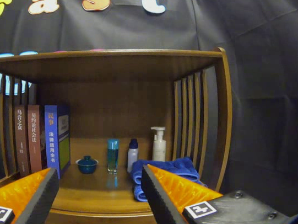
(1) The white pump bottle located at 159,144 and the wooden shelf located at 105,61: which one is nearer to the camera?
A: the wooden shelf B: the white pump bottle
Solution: A
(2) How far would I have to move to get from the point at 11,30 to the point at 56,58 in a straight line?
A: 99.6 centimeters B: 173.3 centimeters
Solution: A
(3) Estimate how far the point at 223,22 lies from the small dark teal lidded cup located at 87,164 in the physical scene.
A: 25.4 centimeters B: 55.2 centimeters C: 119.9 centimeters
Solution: C
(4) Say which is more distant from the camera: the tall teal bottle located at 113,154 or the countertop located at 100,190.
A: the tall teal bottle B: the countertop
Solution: A
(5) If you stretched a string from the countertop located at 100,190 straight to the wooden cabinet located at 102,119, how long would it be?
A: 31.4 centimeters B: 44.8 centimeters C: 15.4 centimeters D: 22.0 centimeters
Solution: A
